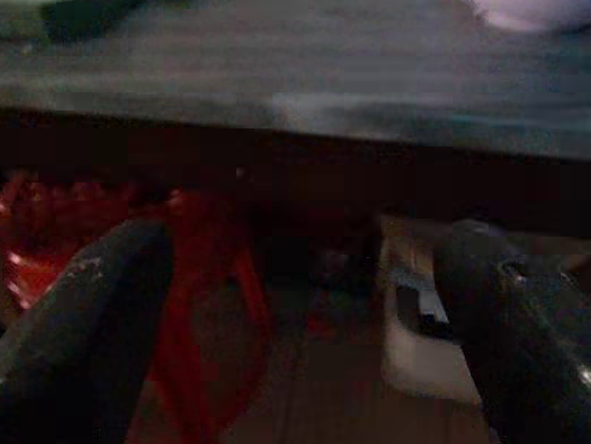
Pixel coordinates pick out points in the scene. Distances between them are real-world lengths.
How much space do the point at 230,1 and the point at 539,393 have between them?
27.9 cm

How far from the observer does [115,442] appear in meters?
0.069

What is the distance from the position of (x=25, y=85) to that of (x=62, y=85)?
0.021 metres

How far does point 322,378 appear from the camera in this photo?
0.834 m

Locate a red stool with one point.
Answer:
(194,319)

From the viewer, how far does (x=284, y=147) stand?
22.4cm

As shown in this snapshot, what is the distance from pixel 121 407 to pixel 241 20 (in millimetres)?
239

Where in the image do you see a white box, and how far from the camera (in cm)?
(420, 331), 76.3 cm

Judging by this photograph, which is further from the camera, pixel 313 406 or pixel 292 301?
pixel 292 301

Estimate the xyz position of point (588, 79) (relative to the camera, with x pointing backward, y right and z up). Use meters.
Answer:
(-0.222, 0.139, 0.068)

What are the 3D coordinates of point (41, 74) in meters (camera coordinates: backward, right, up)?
(-0.223, -0.127, 0.074)

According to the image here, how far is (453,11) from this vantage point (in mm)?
275

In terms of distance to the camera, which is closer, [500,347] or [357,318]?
[500,347]

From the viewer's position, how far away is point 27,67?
22.8cm

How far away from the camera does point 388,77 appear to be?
0.713 ft

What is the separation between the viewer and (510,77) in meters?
0.220

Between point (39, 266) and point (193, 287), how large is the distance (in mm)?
186

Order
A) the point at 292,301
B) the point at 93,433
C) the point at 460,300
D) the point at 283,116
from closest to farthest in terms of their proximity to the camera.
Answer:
the point at 93,433, the point at 460,300, the point at 283,116, the point at 292,301

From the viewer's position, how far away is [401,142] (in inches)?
8.41
